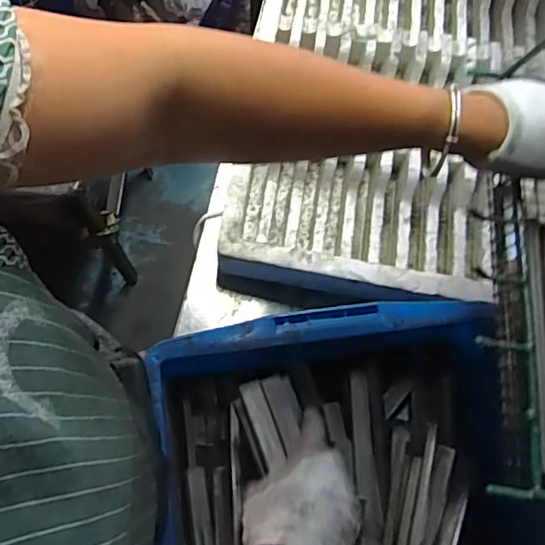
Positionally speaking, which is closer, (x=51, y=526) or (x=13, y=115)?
(x=13, y=115)

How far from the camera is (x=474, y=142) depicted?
1.223 ft

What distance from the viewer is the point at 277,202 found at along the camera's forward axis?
713 mm

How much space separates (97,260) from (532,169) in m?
1.092

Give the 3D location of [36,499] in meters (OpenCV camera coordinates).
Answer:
(-0.099, 0.092, 0.238)

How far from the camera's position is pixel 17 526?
0.228 meters

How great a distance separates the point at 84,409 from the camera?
0.296 m

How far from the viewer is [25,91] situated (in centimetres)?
21.7

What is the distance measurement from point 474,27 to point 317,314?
0.546 metres

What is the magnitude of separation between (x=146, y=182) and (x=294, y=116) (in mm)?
1098

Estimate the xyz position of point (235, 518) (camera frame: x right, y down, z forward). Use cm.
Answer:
(-3.9, 23.4, 57.8)

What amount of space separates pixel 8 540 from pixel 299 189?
0.524m

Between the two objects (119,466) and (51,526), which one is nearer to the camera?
(51,526)

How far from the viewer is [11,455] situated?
226 mm

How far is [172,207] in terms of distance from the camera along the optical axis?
136.0 cm

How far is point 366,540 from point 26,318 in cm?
45.0

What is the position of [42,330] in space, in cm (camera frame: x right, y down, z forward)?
(-11.4, 2.7, 26.9)

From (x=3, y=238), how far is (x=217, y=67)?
0.147 metres

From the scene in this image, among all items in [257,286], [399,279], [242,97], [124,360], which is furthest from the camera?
[257,286]

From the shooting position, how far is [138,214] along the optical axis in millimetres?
1349

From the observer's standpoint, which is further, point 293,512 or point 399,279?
point 399,279

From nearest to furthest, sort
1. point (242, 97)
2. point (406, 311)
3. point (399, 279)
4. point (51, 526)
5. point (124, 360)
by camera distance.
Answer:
point (51, 526) → point (242, 97) → point (124, 360) → point (406, 311) → point (399, 279)

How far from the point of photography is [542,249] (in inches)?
17.30
